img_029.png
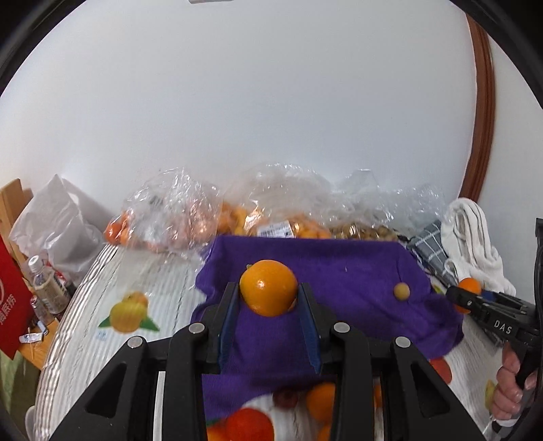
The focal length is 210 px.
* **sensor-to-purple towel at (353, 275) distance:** 30.7 cm
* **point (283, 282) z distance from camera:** 11.0 cm
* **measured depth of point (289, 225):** 35.2 cm
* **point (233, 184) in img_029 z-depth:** 38.8 cm
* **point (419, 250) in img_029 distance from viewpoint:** 34.2 cm
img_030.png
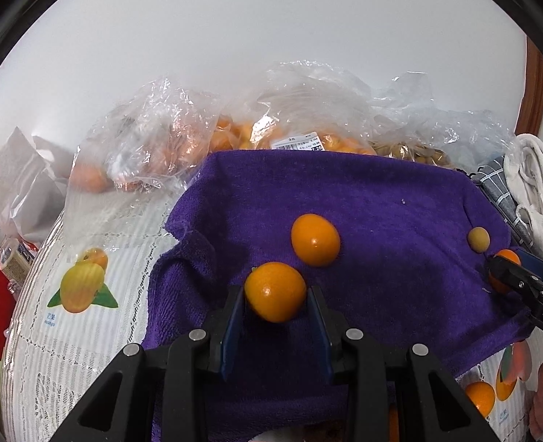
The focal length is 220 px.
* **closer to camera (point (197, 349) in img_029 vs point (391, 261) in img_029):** point (197, 349) in img_029
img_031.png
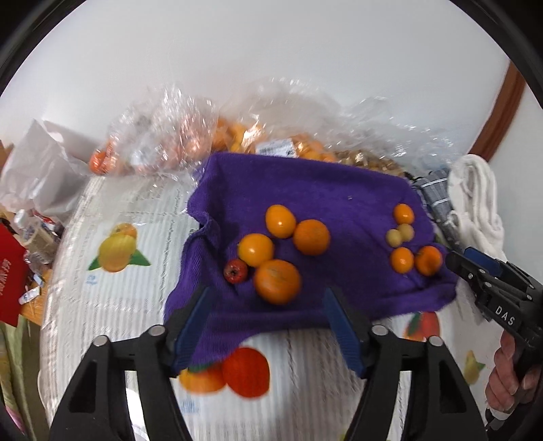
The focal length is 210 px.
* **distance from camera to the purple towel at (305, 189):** 28.7 cm
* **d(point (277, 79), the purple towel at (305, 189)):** 19.2 cm
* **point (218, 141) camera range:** 27.3 cm
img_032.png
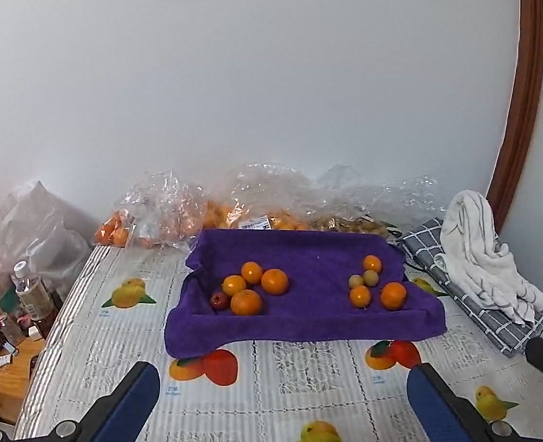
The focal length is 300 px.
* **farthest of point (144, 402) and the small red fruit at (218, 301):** the small red fruit at (218, 301)
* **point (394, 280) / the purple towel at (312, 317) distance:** 18.0 cm
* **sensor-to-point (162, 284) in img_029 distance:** 25.8 cm
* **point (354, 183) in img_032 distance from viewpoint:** 57.5 cm
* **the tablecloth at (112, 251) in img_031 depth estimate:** 19.5 cm
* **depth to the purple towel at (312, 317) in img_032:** 35.0 cm
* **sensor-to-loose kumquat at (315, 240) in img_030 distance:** 13.8 cm
